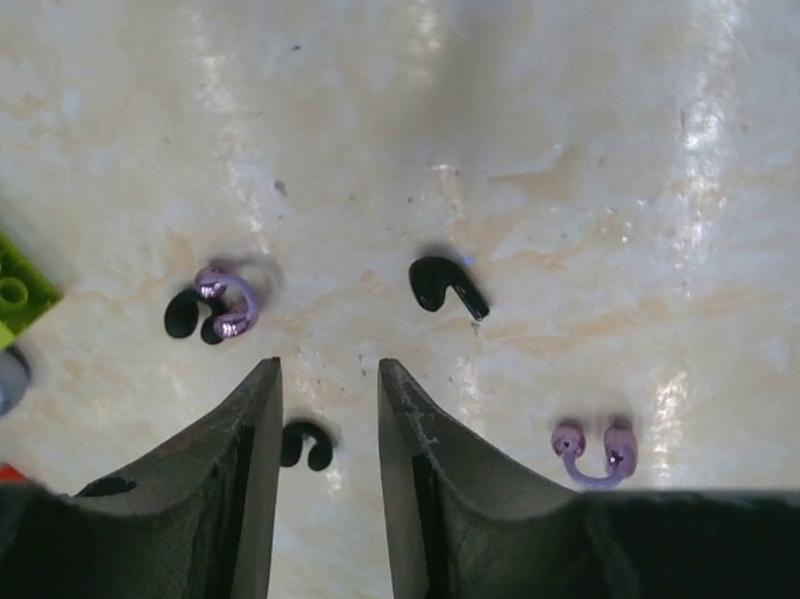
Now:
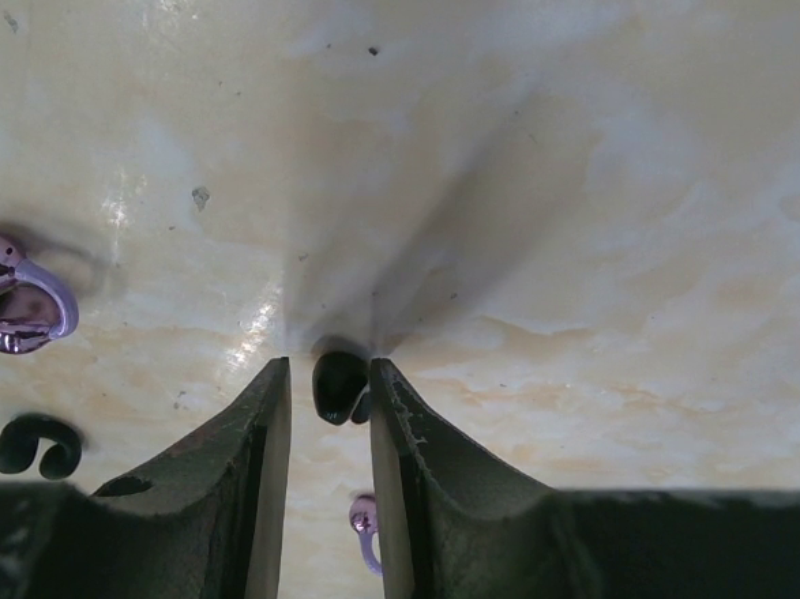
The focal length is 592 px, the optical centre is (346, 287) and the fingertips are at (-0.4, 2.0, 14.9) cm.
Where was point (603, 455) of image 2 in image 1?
[740, 272]
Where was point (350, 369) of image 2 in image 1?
[430, 267]
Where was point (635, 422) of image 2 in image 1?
[725, 217]
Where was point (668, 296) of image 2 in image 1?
[608, 79]
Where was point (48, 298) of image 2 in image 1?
[240, 294]
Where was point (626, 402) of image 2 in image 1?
[688, 199]
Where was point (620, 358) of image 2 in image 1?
[632, 155]
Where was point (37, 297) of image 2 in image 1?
[237, 296]
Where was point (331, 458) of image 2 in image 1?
[500, 385]
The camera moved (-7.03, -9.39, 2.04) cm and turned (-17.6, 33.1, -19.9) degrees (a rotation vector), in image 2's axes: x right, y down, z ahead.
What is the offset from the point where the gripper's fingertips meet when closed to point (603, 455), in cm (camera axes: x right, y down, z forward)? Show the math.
Same point in image 1: (740, 272)
Lens distortion: small
With the camera's turn undone = (740, 272) rotated by (17.6, -33.1, 19.9) degrees = (374, 164)
Shift in y = 164 − 455 = -291 px
Pixels from centre = 164 − 287 = -123 px
Depth = (focal length × move down − pixels from centre × move ahead) ÷ shift = (592 × (-9.39) − (-123) × 2.04) ÷ (-291) = (-5558.88 − (-250.92)) ÷ (-291) = -5307.96 ÷ (-291) = 18.2 cm
Right of the camera = (x − centre x) × depth ÷ focal length = (603 − 346) × 18.2 ÷ 592 = 7.9 cm
Down from the camera = (y − centre y) × depth ÷ focal length = (455 − 287) × 18.2 ÷ 592 = 5.2 cm
From the fingertips = (right, down, depth) − fingertips = (7.9, 5.2, 18.2) − (-0.4, 2.0, 14.9) = (8.3, 3.2, 3.3) cm
Between the fingers? no
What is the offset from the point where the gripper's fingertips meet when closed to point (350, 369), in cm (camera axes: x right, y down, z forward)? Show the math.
Same point in image 1: (430, 267)
Lens distortion: small
With the camera's turn undone = (430, 267) rotated by (17.6, -33.1, 19.9) degrees = (108, 33)
Shift in y = 33 − 369 = -336 px
Pixels from centre = 33 − 287 = -254 px
Depth = (focal length × move down − pixels from centre × move ahead) ÷ shift = (592 × (-9.39) − (-254) × 2.04) ÷ (-336) = (-5558.88 − (-518.16)) ÷ (-336) = -5040.72 ÷ (-336) = 15.0 cm
Right of the camera = (x − centre x) × depth ÷ focal length = (350 − 346) × 15.0 ÷ 592 = 0.1 cm
Down from the camera = (y − centre y) × depth ÷ focal length = (369 − 287) × 15.0 ÷ 592 = 2.1 cm
From the fingertips = (right, down, depth) − fingertips = (0.1, 2.1, 15.0) − (-0.4, 2.0, 14.9) = (0.5, 0.1, 0.1) cm
Between the fingers? yes
